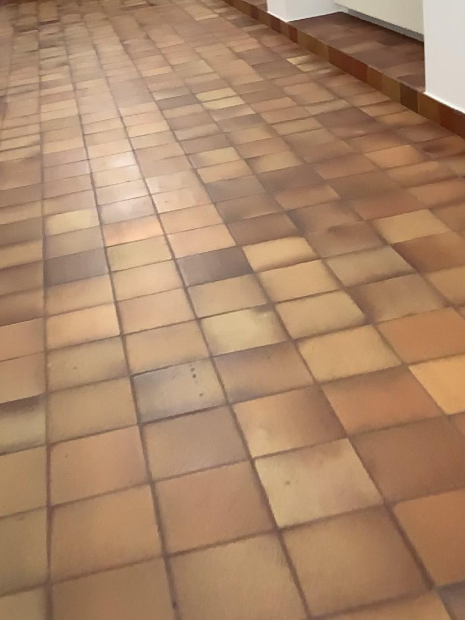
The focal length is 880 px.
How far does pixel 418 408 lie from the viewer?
2.27m

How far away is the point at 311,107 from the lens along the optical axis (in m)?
4.81

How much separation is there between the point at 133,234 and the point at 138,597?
1929 mm

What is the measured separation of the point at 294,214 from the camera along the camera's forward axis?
3.49 metres

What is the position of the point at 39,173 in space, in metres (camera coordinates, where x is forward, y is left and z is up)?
(4.37, 0.98, 0.69)

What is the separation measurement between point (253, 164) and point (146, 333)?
61.1 inches

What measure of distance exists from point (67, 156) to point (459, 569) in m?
3.33

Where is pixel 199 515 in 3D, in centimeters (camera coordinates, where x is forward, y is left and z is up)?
(201, 7, -46)

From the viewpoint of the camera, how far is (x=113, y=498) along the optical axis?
210 centimetres

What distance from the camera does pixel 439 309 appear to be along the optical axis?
105 inches

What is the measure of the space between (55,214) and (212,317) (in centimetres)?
132

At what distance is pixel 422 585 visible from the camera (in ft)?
5.77

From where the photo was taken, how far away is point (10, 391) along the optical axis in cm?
258

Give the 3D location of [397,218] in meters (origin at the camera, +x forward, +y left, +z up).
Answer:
(3.31, -0.62, 0.34)

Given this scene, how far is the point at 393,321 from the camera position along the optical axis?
2.65m

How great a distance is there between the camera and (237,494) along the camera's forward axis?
2.06 metres
